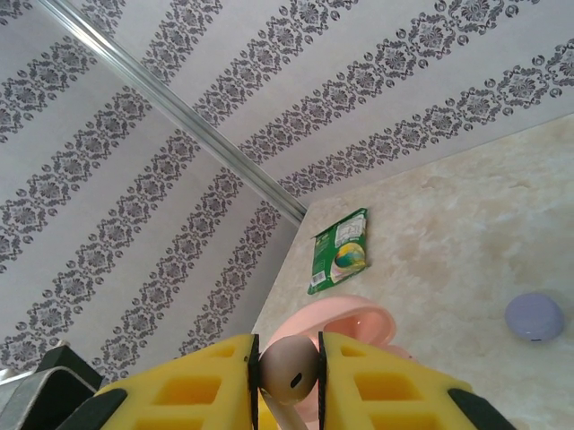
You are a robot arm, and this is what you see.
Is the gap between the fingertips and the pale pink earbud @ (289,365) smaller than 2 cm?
yes
